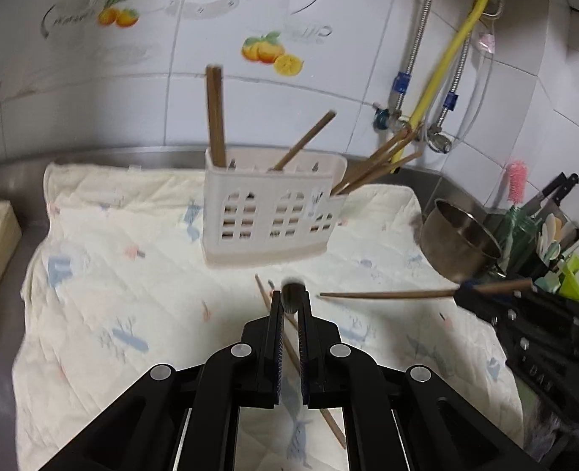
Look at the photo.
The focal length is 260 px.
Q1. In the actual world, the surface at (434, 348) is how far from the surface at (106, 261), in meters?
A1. 0.46 m

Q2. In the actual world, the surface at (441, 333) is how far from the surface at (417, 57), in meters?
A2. 0.50 m

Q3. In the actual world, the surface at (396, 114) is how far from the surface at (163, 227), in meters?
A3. 0.44 m

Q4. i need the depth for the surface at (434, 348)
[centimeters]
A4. 30 cm

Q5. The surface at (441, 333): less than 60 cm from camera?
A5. yep

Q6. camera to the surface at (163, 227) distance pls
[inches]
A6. 14 in

